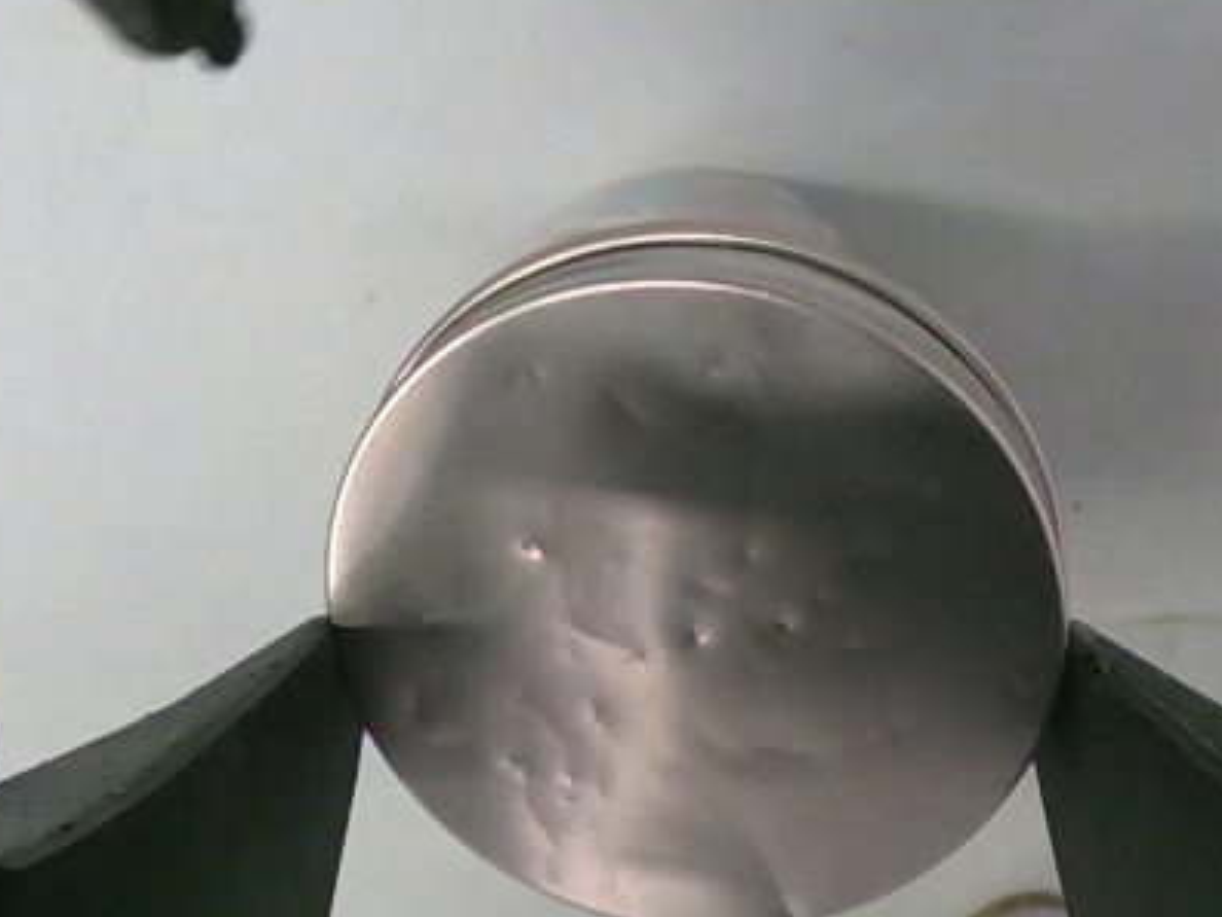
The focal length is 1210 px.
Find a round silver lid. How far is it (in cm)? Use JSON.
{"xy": [695, 609], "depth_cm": 13.1}
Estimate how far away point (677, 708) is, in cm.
13.5
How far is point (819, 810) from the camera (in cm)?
13.8
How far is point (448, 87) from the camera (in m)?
0.188
